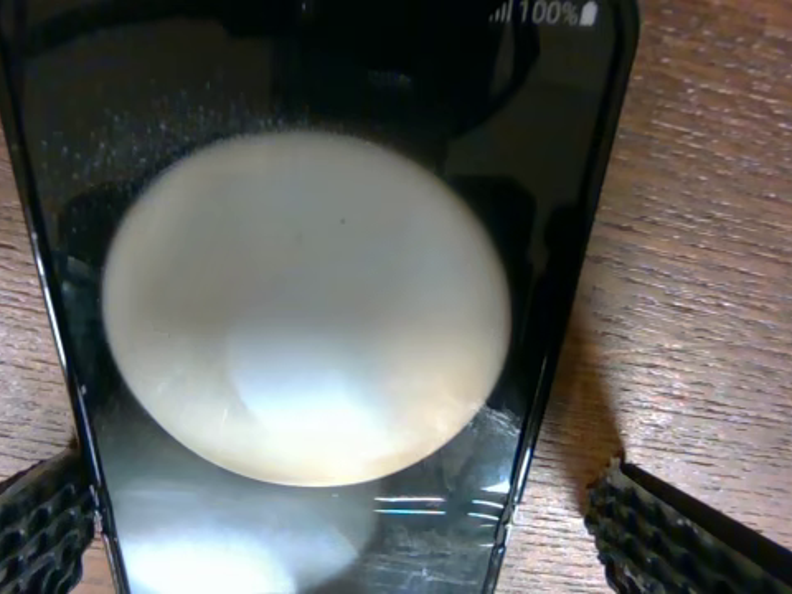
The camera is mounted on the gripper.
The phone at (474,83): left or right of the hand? right
